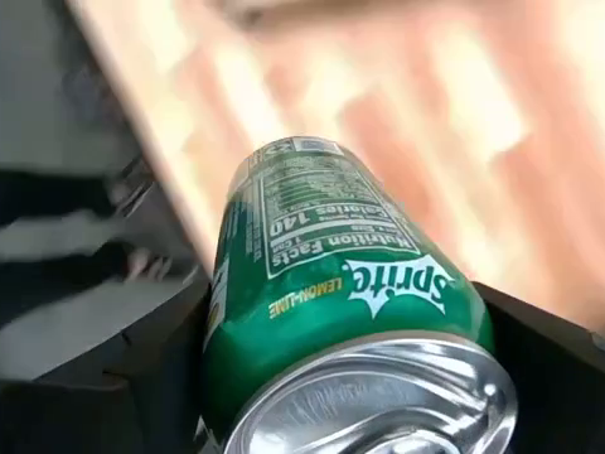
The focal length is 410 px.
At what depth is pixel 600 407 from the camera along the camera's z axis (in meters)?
0.061

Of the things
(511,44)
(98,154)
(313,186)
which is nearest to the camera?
(313,186)

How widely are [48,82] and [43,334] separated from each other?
0.871 meters

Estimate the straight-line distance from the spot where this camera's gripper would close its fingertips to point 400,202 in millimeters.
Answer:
280

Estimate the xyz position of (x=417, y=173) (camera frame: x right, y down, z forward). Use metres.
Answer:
(0.104, -0.049, 0.368)

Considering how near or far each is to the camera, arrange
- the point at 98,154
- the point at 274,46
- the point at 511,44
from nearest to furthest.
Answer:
the point at 511,44 < the point at 274,46 < the point at 98,154

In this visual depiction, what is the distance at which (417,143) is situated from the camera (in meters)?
0.364

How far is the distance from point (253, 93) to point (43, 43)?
1342 millimetres

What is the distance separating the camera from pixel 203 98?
406 millimetres

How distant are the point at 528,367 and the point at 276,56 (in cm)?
36.5

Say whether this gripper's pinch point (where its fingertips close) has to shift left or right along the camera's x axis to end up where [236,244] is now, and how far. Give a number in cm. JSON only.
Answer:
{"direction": "left", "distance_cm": 2.7}

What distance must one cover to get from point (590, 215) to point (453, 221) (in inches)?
4.41

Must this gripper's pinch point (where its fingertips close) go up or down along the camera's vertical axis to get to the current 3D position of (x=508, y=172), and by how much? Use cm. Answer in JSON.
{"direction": "up", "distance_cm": 6.6}

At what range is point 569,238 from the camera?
0.345 m

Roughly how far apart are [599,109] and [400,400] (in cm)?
36.7

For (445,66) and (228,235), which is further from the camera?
(445,66)

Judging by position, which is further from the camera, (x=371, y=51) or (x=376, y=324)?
(x=371, y=51)

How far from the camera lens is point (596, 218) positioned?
0.338 m

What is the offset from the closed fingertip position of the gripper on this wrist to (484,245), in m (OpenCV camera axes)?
(0.150, -0.002, 0.253)

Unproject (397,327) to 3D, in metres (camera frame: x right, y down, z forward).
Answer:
(0.015, 0.016, 0.064)

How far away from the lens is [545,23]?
1.076 feet

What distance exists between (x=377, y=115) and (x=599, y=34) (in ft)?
0.609

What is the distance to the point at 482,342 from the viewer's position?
0.072 meters

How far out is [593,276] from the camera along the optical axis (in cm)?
34.5

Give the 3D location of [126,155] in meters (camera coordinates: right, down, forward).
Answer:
(-0.569, -0.231, 1.330)

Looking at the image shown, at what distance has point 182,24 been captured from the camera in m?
0.402

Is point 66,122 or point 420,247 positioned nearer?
point 420,247
